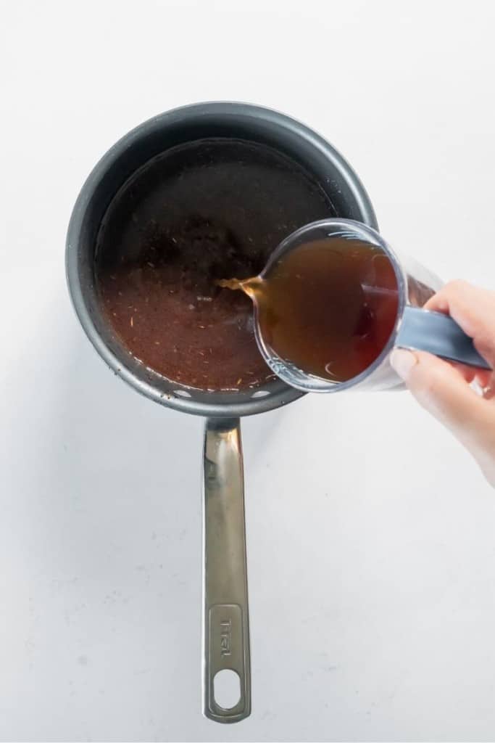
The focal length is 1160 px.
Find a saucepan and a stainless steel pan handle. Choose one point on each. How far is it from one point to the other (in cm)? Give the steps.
Saucepan: pixel (195, 401), depth ~ 65.2 cm
Stainless steel pan handle: pixel (225, 569), depth ~ 66.2 cm
Difference in the image plane ~ 9.8 cm
Depth difference = 66.2 - 65.2 = 1.0 cm
Distance = sqrt(difference in the image plane**2 + depth difference**2) = sqrt(9.8**2 + 1.0**2) = 9.9 cm
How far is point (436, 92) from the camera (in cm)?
77.9
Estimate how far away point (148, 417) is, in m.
0.77
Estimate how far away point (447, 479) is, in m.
0.79
